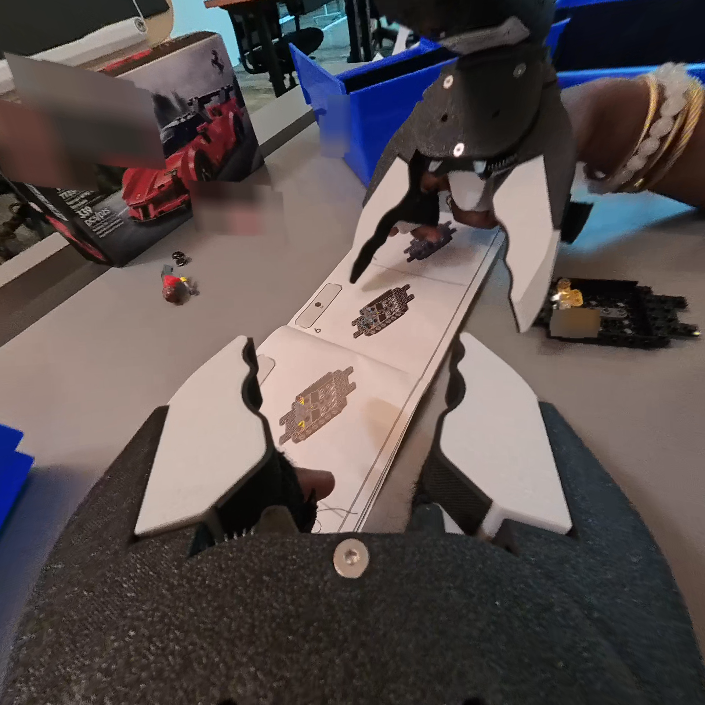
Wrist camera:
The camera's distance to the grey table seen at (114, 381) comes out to 9.8 inches.
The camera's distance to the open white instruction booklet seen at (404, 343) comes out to 8.7 inches.
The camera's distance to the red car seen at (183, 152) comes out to 14.1 inches.
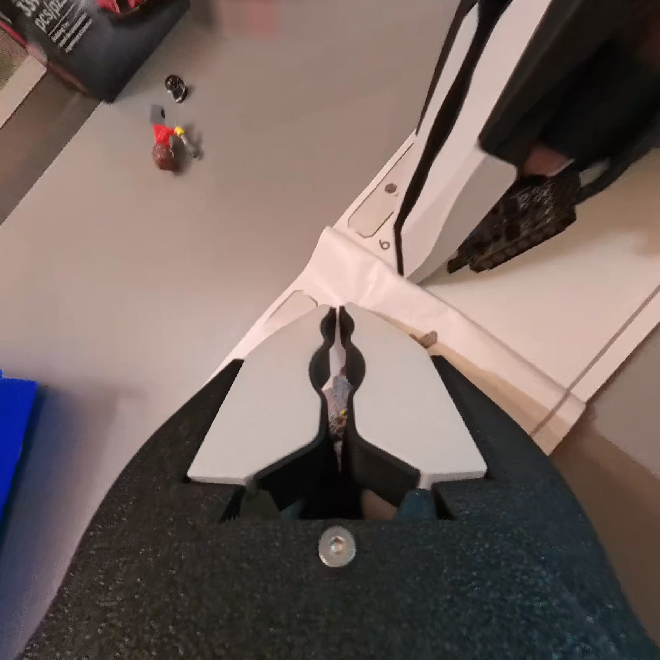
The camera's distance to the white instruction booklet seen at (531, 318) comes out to 4.6 inches.
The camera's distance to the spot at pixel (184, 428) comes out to 3.0 inches.
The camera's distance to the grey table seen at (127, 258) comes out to 8.4 inches.
